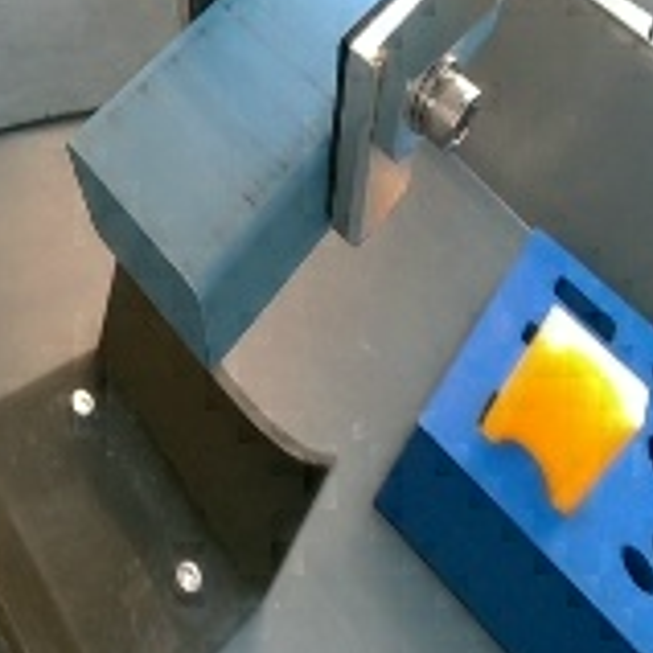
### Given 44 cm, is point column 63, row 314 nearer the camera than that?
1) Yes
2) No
1

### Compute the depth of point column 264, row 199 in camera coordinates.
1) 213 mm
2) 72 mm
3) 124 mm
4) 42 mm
3

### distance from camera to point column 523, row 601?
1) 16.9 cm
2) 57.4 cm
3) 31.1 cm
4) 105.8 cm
3

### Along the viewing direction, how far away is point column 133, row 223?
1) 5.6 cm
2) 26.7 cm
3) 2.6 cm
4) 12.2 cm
4

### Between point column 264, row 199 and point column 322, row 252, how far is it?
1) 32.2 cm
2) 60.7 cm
1

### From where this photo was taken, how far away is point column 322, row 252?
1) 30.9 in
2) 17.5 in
2

